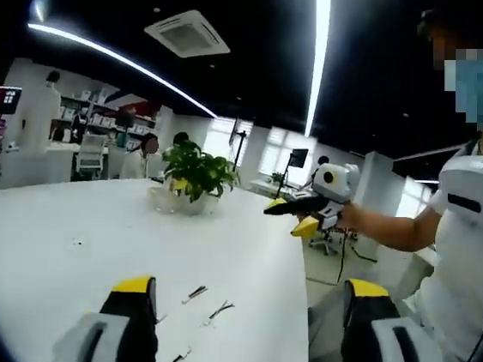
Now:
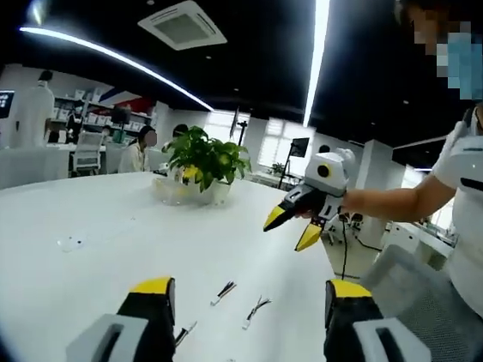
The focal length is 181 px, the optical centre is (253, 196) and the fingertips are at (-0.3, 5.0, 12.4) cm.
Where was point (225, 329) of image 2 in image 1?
[189, 324]
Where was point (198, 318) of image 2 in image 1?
[168, 312]
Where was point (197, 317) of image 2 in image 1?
[168, 311]
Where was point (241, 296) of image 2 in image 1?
[210, 299]
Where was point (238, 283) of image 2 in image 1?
[209, 287]
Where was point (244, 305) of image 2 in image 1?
[210, 307]
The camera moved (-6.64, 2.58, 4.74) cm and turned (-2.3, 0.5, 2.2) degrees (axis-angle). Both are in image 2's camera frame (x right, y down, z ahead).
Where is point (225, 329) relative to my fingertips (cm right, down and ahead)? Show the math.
In image 1: (189, 324)
Lens distortion: too large to triangulate
Depth by eye ~ 21.2 cm
Right of the camera ~ -4.1 cm
Down from the camera ~ 19.6 cm
From the fingertips = (right, down, depth) - fingertips = (-4.1, 19.6, 21.2) - (-0.3, 5.0, 12.4) = (-3.8, 14.6, 8.8) cm
Between the fingers? no
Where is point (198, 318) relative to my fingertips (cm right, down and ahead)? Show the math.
In image 1: (168, 312)
Lens distortion: too large to triangulate
Depth by eye ~ 21.9 cm
Right of the camera ~ -8.3 cm
Down from the camera ~ 18.4 cm
From the fingertips = (right, down, depth) - fingertips = (-8.3, 18.4, 21.9) - (-0.3, 5.0, 12.4) = (-8.0, 13.4, 9.5) cm
Between the fingers? no
